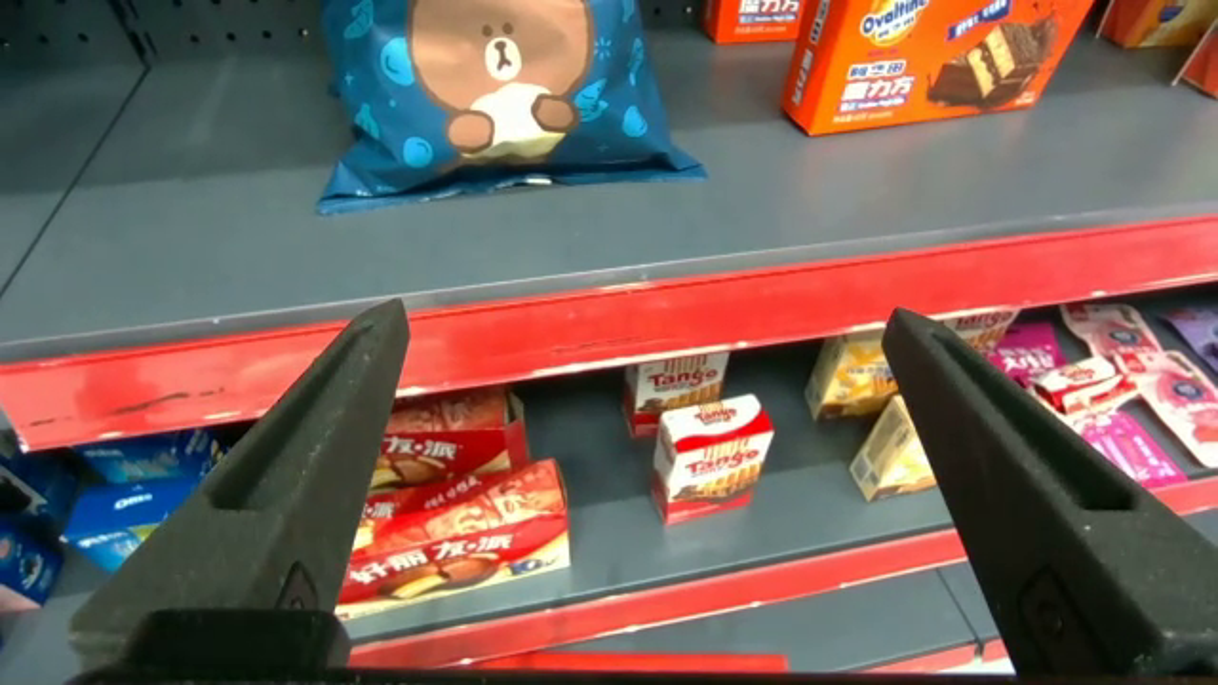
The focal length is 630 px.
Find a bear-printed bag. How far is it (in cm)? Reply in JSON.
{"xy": [501, 94], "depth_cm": 31.1}
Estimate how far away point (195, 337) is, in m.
0.286
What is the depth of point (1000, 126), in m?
0.423
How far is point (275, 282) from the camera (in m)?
0.303
